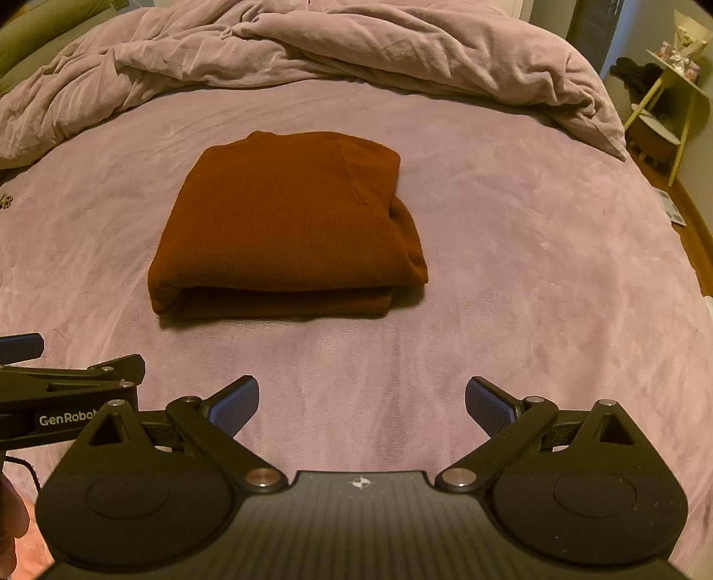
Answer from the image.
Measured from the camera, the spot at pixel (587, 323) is 272 mm away.
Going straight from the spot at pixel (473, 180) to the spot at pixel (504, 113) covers 231 mm.
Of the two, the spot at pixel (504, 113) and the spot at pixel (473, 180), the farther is the spot at pixel (504, 113).
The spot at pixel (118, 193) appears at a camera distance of 389 mm.
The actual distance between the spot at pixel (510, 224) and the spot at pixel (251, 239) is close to 274 mm.
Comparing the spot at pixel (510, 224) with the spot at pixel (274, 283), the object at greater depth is the spot at pixel (510, 224).
